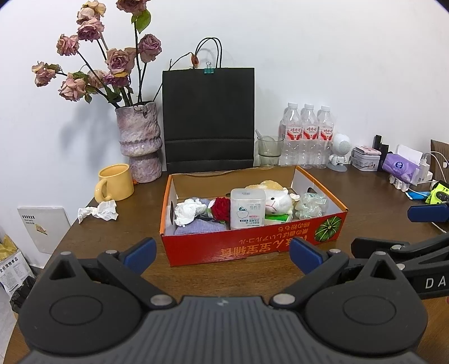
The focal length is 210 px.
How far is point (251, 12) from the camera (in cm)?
49.3
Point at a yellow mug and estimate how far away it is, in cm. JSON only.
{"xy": [116, 180], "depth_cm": 50.4}
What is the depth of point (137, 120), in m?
0.526
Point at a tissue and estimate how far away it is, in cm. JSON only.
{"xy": [105, 211], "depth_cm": 45.4}
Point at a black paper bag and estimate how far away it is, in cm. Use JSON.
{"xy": [208, 109], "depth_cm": 54.3}
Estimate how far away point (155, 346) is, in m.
0.038
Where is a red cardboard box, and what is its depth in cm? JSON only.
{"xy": [244, 243], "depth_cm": 32.2}
